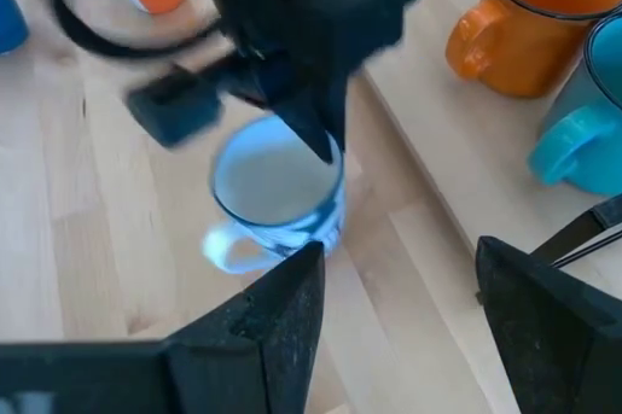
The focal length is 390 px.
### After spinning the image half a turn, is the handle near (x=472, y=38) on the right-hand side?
no

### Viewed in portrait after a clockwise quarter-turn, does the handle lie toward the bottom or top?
bottom

